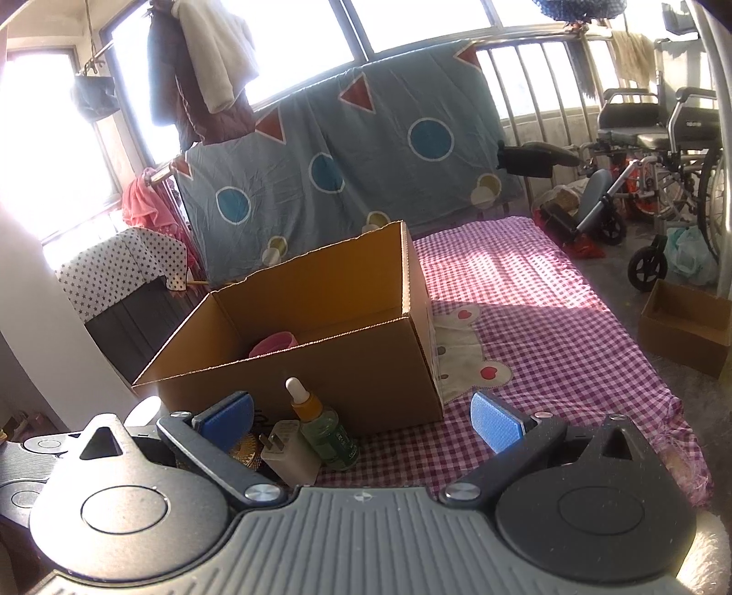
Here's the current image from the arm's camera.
Looking at this photo, would you say the spot at (x=551, y=366) is nearer to the camera than the spot at (x=452, y=164)?
Answer: Yes.
Looking at this photo, would you say the spot at (x=86, y=298) is nearer to the camera than the spot at (x=329, y=333)?
Answer: No.
Looking at this photo, would you say the spot at (x=156, y=402) is nearer to the camera than the spot at (x=207, y=224)?
Answer: Yes.
I want to know how far the spot at (x=633, y=290) is from the camera. Give it in cm.
Answer: 89.0
How much is the distance from the spot at (x=86, y=298) to the spot at (x=633, y=290), in cm?
Answer: 185.2
Distance, the spot at (x=207, y=224) to the spot at (x=551, y=366), in cm?
Answer: 185.4
How long would a straight line from the spot at (x=156, y=402) to the spot at (x=329, y=333) be, in cm?
Answer: 24.6
